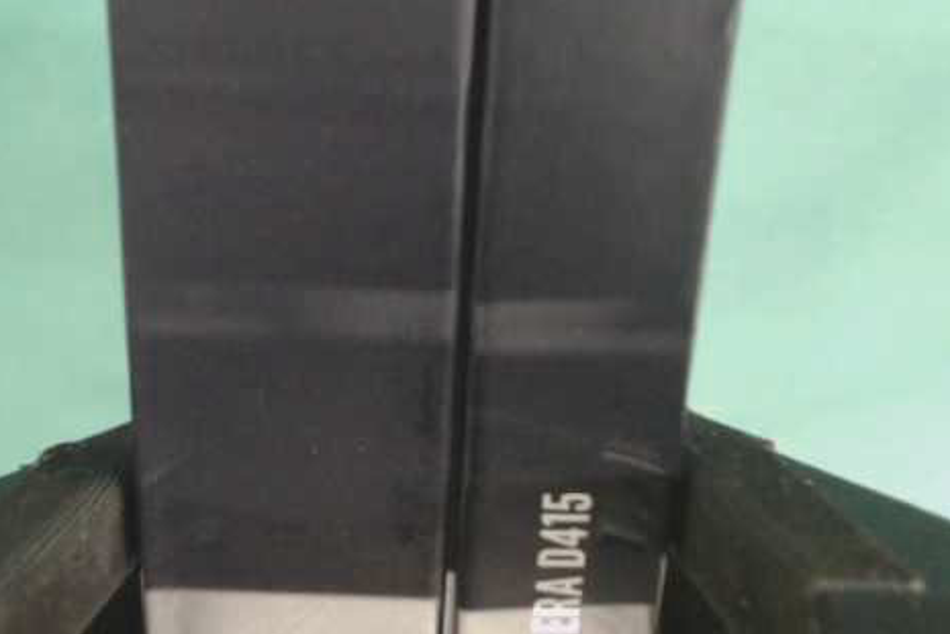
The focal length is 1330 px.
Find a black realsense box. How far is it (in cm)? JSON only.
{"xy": [293, 15], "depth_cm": 10.5}
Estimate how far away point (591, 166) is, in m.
0.111
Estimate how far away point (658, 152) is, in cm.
11.0
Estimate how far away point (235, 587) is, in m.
0.130
